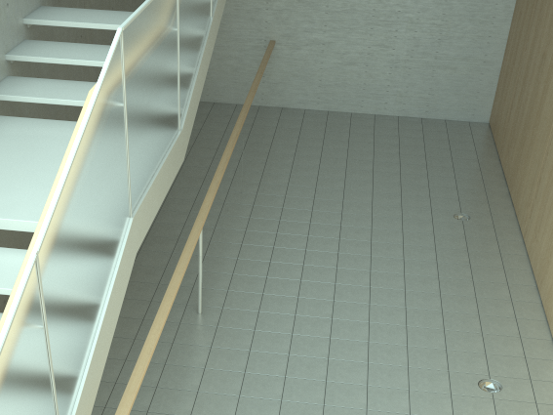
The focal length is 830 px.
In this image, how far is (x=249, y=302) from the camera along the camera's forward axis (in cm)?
752

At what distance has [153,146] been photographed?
5570 mm

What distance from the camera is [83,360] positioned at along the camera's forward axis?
414cm

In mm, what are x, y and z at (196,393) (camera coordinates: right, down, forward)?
(-602, 1366, 6198)

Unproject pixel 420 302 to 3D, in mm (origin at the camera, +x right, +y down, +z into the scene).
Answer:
(1314, 847, 7698)

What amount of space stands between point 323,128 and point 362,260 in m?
3.81

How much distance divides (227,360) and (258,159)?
14.6 feet

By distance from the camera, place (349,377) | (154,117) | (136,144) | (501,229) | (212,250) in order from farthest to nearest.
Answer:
(501,229) > (212,250) > (349,377) > (154,117) > (136,144)

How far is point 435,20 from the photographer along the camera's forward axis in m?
12.0

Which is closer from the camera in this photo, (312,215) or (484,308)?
(484,308)

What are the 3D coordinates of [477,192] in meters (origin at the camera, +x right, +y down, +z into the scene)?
(2.30, -0.12, 10.12)

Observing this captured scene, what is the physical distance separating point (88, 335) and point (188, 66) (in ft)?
9.65

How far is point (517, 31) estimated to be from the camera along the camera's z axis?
37.4ft

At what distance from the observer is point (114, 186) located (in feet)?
15.2

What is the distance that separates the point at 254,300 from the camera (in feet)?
24.8

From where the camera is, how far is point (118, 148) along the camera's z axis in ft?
15.4

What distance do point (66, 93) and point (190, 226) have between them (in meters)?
2.43

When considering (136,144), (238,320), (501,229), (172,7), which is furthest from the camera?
(501,229)

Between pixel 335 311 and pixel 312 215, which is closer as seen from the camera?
pixel 335 311

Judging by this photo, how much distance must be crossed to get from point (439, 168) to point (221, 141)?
274cm

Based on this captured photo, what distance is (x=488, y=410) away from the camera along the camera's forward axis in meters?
6.22

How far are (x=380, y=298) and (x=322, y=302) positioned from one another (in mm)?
552

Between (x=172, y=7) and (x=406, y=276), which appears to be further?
(x=406, y=276)
